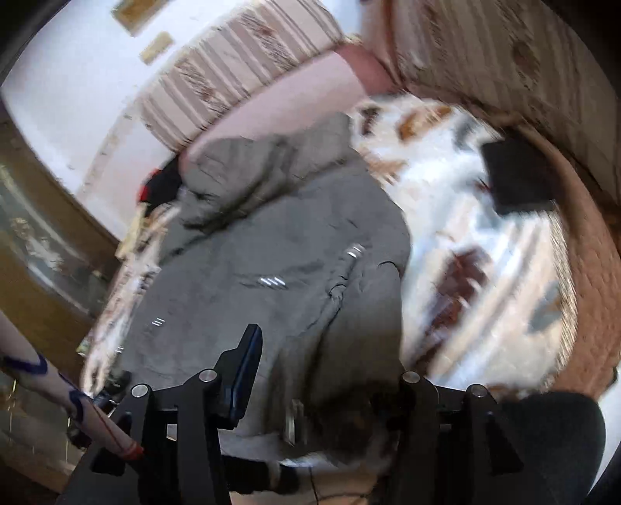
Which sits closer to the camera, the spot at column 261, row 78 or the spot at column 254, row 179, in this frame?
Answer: The spot at column 254, row 179.
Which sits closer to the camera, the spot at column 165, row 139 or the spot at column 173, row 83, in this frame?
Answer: The spot at column 173, row 83.
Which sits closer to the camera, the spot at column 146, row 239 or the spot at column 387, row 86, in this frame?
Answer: The spot at column 387, row 86.
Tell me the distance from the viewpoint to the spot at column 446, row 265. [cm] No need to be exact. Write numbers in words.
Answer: Eighteen centimetres.
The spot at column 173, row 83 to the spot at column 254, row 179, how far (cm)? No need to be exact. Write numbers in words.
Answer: Sixty-seven centimetres.
